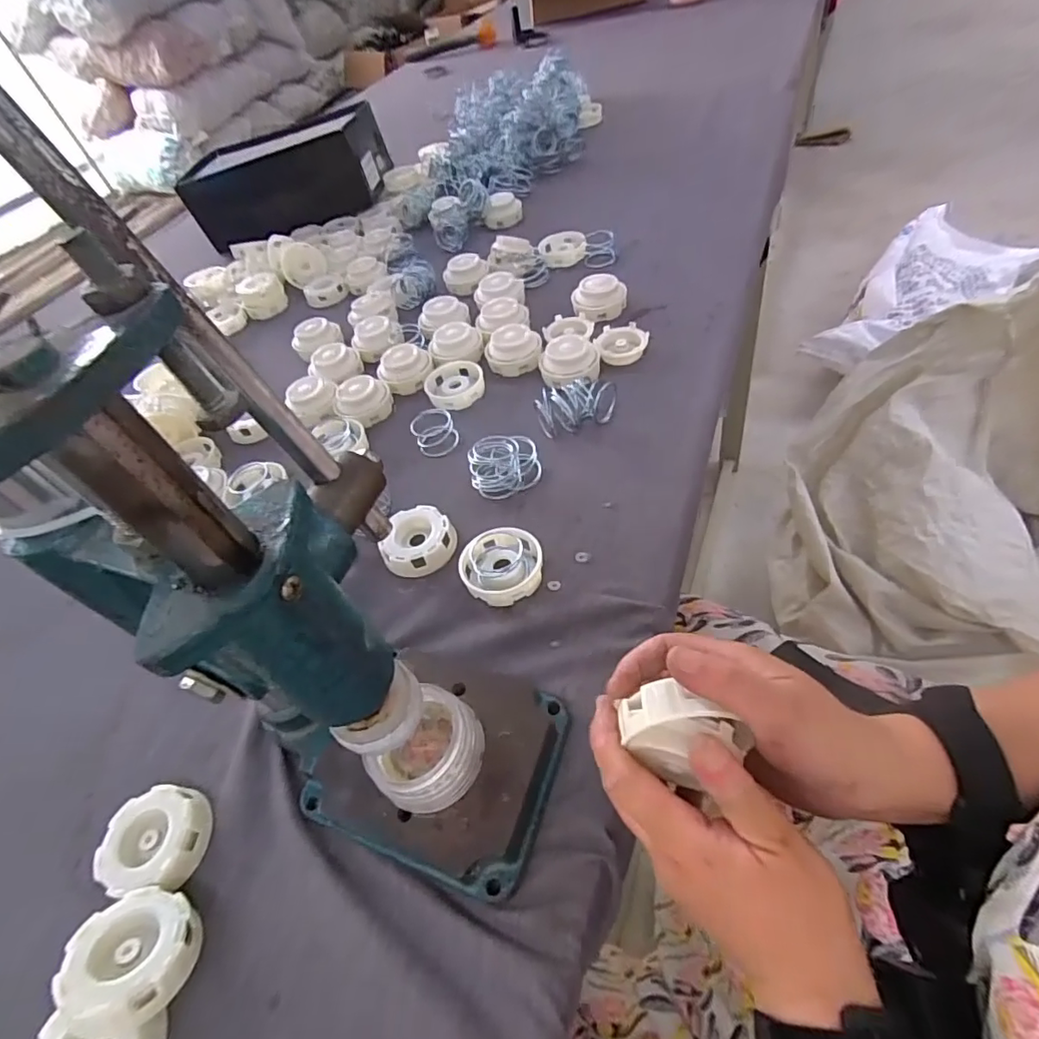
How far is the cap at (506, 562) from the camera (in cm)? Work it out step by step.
Edge pixels: (458, 567), (543, 567)
Physical size: about 6.9 cm
Apparent size = 543 - 458 = 85 px
Focal length: about 550 px
Distance = focal length * physical size / apparent size = 550 * 6.9 / 85 = 44.6 cm
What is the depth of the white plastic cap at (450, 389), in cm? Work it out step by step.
Edge pixels: (423, 386), (485, 386)
Physical size: about 7.1 cm
Apparent size = 485 - 423 = 62 px
Distance = focal length * physical size / apparent size = 550 * 7.1 / 62 = 63.0 cm
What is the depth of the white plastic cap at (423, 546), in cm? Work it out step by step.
Edge pixels: (378, 543), (457, 543)
Physical size: about 6.9 cm
Apparent size = 457 - 378 = 79 px
Distance = focal length * physical size / apparent size = 550 * 6.9 / 79 = 48.0 cm
